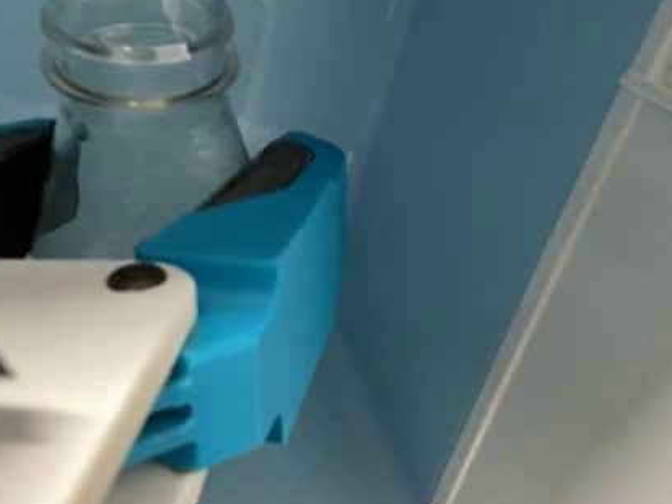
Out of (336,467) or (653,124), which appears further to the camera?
(336,467)

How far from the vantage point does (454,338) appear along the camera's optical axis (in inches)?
8.45

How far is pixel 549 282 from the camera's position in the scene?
0.182m

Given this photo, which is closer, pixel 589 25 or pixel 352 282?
pixel 589 25

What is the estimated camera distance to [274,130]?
0.898ft

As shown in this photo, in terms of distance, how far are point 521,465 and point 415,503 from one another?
4.6 centimetres

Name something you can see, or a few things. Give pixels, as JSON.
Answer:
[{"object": "clear glass flask", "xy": [139, 34]}]

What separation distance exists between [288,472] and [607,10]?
16.1cm

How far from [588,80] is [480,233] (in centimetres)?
5.3

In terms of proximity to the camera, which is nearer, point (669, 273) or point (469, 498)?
point (669, 273)

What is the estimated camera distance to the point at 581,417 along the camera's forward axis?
0.561ft

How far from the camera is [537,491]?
180 mm

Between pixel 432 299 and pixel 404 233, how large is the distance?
0.097 feet

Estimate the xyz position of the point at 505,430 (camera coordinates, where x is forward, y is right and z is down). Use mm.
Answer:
(191, 45, 48)

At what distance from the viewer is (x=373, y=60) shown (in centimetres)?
26.6

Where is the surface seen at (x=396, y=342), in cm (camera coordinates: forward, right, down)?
(24.1, 2.0, 3.1)

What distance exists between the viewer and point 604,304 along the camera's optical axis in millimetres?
167

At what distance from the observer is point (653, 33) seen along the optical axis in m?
0.163
